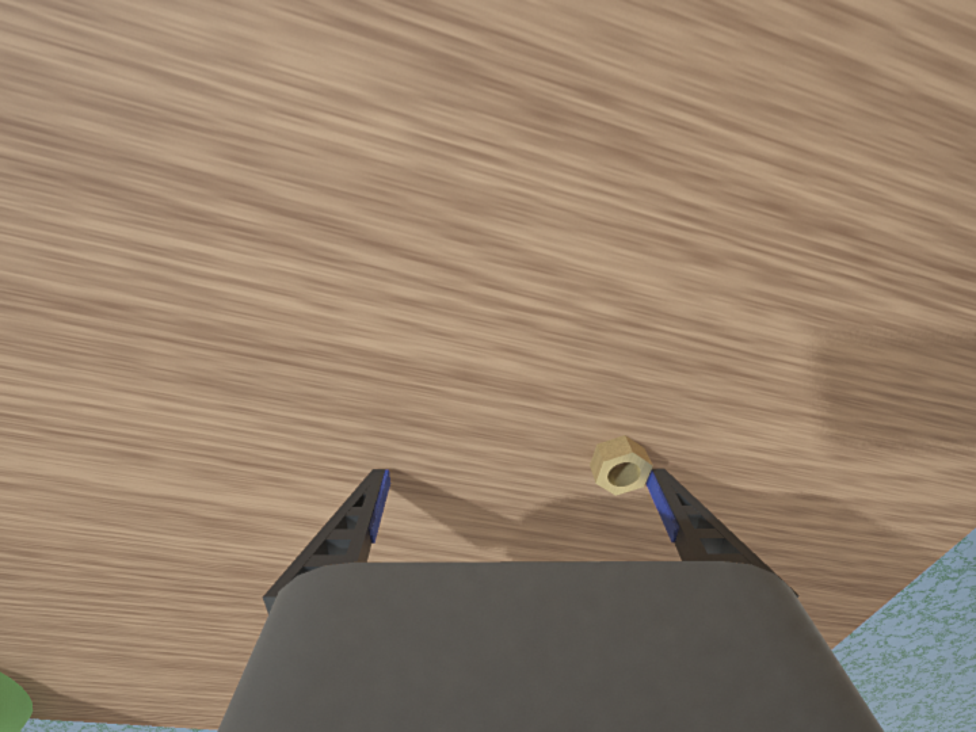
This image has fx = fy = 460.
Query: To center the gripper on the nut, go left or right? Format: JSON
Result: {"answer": "right"}
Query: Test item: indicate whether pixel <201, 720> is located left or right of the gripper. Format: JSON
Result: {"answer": "left"}
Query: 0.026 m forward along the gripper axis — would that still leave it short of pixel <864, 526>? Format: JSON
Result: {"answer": false}
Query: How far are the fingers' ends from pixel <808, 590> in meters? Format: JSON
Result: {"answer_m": 0.149}
